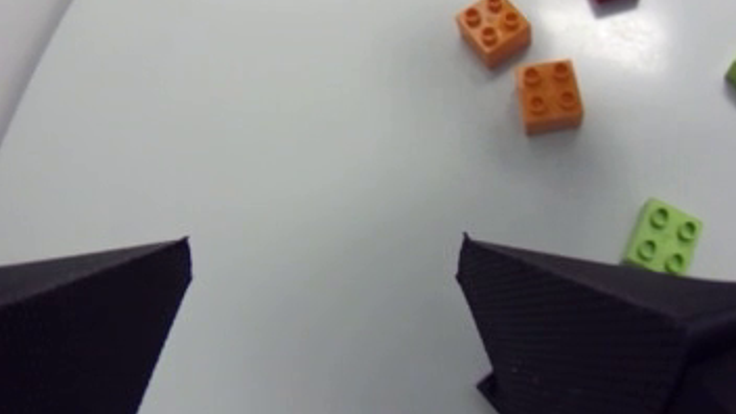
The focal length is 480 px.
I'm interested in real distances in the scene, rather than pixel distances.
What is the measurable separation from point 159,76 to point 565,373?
13.95 inches

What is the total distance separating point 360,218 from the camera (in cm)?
26.2

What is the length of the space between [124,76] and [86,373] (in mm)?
356

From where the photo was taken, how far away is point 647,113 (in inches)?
8.70

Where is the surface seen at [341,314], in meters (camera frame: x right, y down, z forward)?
(-0.013, 0.059, 0.253)

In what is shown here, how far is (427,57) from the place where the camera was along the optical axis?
0.269 meters

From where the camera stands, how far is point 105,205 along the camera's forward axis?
32.7 cm

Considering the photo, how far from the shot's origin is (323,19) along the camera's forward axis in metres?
0.299

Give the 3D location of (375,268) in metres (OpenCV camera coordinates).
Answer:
(0.004, 0.033, 0.253)

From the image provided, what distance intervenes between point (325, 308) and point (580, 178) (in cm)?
15.1

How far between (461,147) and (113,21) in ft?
1.139

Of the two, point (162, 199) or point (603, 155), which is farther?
point (162, 199)

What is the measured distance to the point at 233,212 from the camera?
0.948ft

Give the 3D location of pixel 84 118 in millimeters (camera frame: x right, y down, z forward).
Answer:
(-249, -71, 360)

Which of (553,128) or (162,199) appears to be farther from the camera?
(162,199)

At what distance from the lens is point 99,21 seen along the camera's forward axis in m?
0.389

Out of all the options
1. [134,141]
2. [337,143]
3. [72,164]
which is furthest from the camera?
[72,164]

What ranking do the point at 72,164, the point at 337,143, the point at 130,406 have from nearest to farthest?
1. the point at 130,406
2. the point at 337,143
3. the point at 72,164

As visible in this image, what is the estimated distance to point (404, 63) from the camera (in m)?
0.273

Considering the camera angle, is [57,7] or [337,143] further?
[57,7]

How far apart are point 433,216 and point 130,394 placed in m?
0.189

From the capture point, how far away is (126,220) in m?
0.317

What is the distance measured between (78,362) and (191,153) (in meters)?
0.264
